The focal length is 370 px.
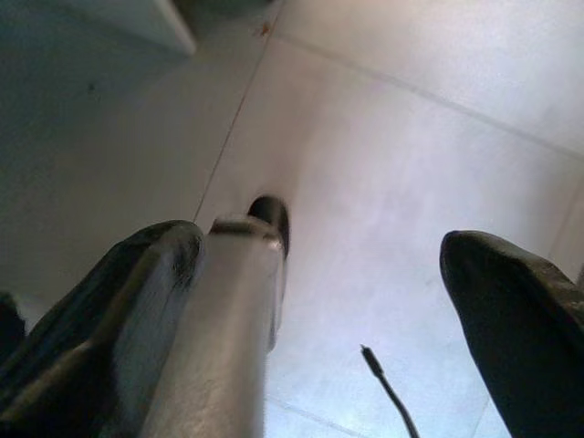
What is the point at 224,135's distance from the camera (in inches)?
24.47

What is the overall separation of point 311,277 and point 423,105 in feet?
1.149

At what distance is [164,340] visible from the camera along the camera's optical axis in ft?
0.265

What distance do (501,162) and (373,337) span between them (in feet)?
1.225

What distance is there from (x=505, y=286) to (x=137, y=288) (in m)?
0.070

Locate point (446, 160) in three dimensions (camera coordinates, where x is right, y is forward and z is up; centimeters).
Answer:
(26.5, 63.2, 9.4)

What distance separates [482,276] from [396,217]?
573mm

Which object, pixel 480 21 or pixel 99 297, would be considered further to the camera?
pixel 480 21

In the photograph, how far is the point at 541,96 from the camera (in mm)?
630

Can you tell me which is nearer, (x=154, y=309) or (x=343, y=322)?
(x=154, y=309)

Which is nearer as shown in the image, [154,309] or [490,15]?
[154,309]

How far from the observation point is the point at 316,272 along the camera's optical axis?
0.646 meters

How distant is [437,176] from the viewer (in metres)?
0.634

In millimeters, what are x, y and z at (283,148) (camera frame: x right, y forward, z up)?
(-13, 625, 112)

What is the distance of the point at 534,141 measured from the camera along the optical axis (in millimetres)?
631

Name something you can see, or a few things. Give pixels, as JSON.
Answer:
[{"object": "thin black cable", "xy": [387, 388]}]

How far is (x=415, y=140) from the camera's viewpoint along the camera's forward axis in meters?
0.629

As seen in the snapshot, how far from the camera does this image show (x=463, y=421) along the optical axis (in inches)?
26.23
